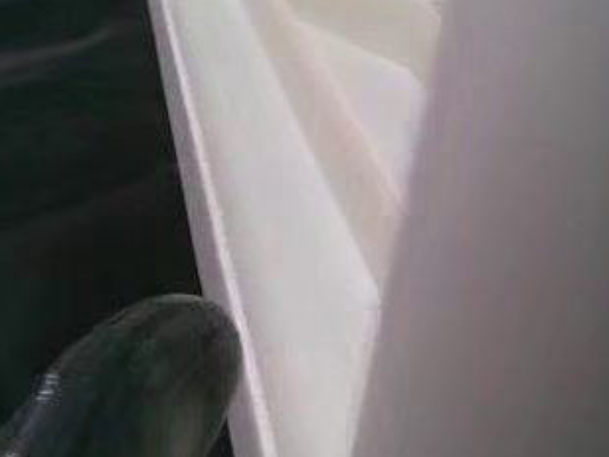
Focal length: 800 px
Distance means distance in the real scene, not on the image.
(1) Quick check: how far is the spot at [566, 428] from the spot at [169, 313]? Use a full sentence.
Solution: The distance of the spot at [566, 428] from the spot at [169, 313] is about 0.05 m.
(2) How far does the spot at [76, 372] sit from the spot at [180, 303]? Use a full sentence.
Solution: The vector from the spot at [180, 303] to the spot at [76, 372] has a length of 0.02 m.
(3) Estimate the distance from the camera to the spot at [586, 216]. Use a full sentence.
Solution: Measured from the camera, the spot at [586, 216] is 0.08 m away.
(4) Find the real distance, not the image one, between the spot at [212, 311] and the spot at [586, 216]. Use a full sentence.
Solution: The spot at [212, 311] and the spot at [586, 216] sit about 0.05 m from each other.
(5) Are the camera and the spot at [566, 428] separated by more than 0.2 m?
Solution: no
